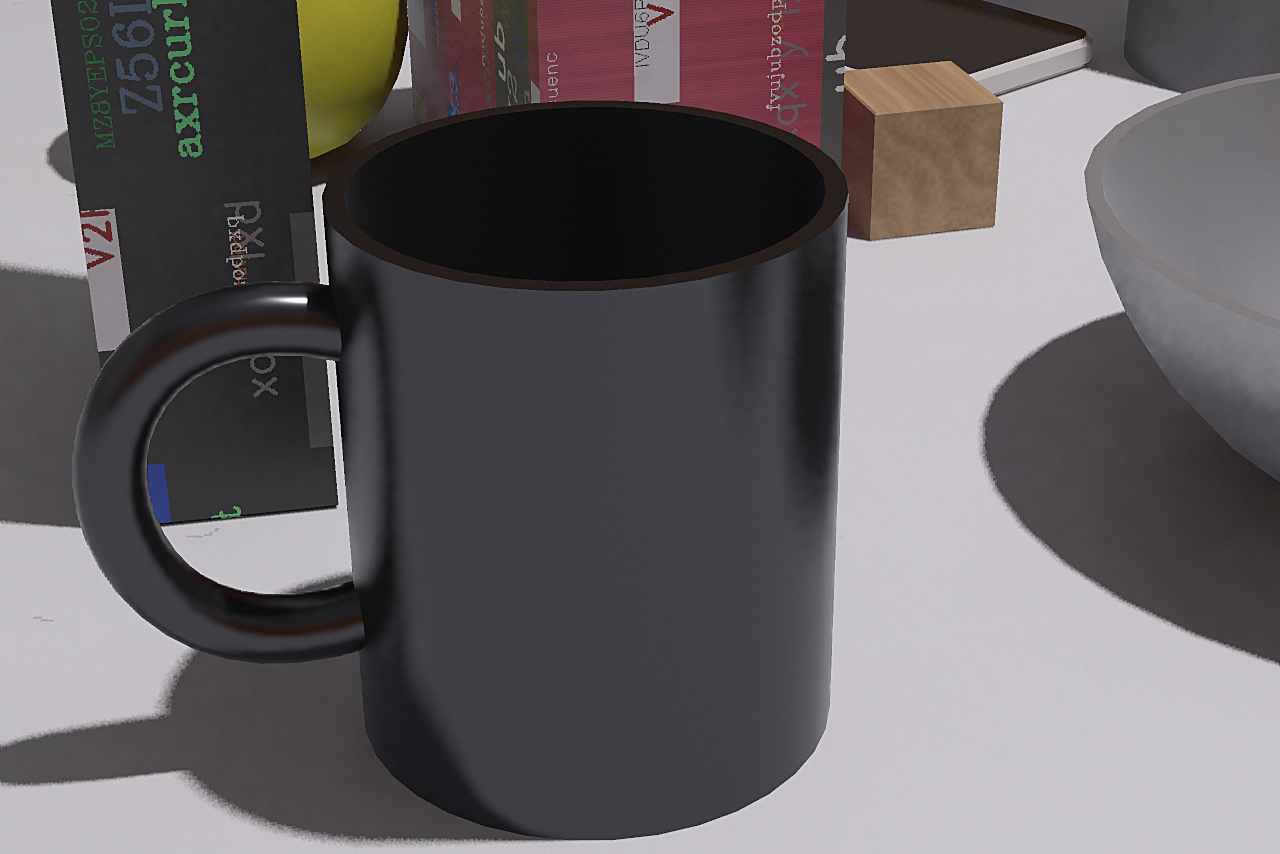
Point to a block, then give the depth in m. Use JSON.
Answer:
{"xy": [919, 150], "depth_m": 0.486}

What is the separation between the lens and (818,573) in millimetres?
306

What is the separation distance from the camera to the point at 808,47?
45.3 centimetres

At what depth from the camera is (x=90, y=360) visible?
1.448ft

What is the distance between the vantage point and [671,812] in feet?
0.993

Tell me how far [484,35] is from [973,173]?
11.3 cm

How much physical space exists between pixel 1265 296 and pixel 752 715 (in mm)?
175

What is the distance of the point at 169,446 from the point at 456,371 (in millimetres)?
116

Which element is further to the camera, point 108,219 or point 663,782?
point 108,219

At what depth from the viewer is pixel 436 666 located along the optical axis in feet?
0.976

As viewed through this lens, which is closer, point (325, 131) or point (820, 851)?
point (820, 851)

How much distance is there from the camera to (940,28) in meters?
0.608

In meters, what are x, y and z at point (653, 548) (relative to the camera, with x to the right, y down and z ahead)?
(0.002, 0.016, 0.282)

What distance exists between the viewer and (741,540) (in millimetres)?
288

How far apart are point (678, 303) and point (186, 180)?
4.67 inches

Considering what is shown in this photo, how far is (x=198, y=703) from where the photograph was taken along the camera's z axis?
1.093 feet

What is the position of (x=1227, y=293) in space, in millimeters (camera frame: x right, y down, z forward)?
(113, -26, 420)

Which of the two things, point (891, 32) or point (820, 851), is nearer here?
point (820, 851)
